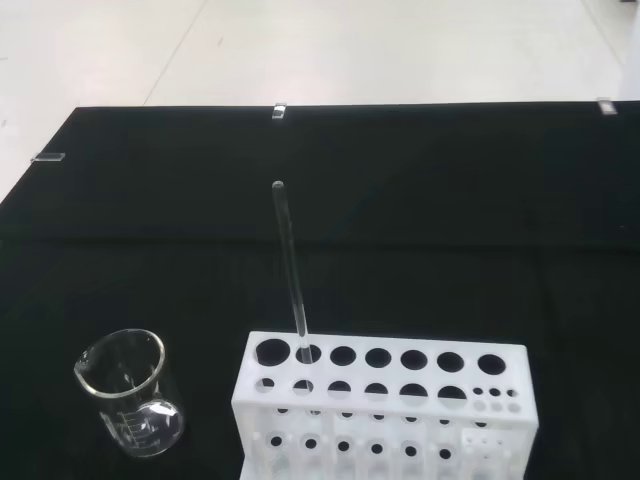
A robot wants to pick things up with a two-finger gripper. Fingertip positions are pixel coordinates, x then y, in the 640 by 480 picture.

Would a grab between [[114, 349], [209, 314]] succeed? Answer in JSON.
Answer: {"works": false, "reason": "finger_hits_object"}

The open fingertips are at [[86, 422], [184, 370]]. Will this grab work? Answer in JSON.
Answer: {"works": true}

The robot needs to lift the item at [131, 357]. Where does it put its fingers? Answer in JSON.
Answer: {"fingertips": [[75, 408], [181, 359]]}

